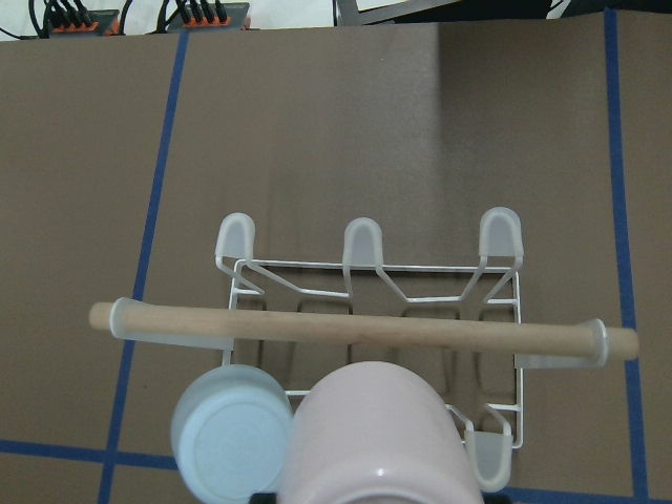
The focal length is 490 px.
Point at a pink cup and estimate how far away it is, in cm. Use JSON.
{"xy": [374, 438], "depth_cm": 14.0}
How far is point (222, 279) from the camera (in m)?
0.419
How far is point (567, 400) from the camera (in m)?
0.360
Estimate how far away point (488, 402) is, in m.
0.367
